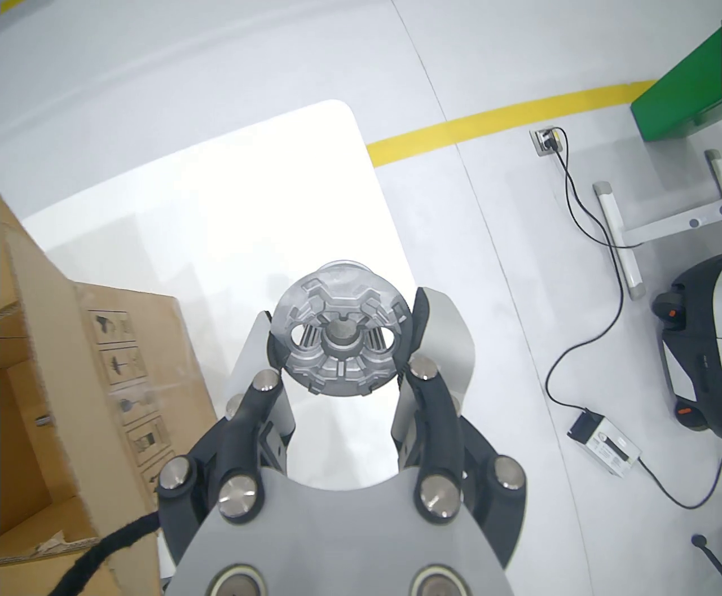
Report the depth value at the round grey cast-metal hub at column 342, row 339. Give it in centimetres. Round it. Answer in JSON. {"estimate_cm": 11}
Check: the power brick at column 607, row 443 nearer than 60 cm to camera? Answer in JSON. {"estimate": false}
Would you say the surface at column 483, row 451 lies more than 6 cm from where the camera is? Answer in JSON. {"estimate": true}
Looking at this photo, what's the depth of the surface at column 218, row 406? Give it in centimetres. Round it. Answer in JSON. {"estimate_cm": 38}
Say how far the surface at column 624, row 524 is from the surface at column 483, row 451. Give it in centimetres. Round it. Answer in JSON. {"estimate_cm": 152}
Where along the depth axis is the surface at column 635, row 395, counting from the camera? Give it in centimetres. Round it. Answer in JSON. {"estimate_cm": 95}
